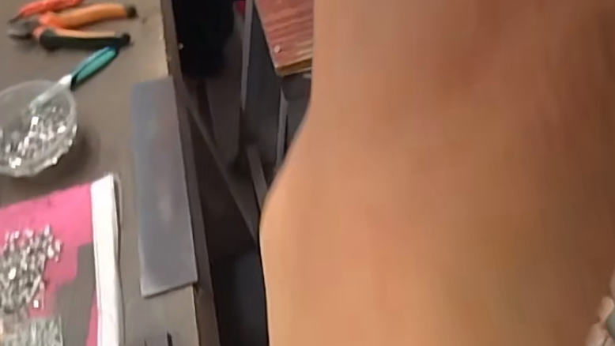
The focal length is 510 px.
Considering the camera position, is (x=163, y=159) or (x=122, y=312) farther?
(x=163, y=159)

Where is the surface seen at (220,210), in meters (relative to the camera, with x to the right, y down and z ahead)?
(-0.152, 0.066, 0.887)

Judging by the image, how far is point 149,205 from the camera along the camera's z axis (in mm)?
484

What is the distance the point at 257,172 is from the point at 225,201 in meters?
0.34

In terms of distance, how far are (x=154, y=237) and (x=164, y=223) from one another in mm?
17

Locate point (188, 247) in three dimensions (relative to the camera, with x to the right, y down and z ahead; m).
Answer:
(-0.108, 0.068, 0.460)

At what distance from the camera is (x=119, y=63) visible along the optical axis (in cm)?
59.5

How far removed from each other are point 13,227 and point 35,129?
0.367 feet

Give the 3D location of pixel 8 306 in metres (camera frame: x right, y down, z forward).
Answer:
(-0.254, 0.114, 0.430)

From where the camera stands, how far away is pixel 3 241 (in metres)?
0.47

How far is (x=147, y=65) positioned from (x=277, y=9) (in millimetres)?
186

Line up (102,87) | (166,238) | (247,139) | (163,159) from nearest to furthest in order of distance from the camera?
(166,238), (163,159), (102,87), (247,139)

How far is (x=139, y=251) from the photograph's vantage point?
45.4 cm

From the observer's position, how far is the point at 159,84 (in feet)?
1.83

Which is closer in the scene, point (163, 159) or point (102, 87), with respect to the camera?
point (163, 159)

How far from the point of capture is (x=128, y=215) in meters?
0.48

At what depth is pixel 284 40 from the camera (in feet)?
2.07

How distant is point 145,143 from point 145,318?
0.18 m

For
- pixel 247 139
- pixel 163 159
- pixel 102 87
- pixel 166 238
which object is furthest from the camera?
pixel 247 139

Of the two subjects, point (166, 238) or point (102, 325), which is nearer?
point (102, 325)

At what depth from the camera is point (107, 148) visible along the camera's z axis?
0.53 metres

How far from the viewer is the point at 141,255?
0.45 metres

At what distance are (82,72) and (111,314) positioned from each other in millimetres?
297
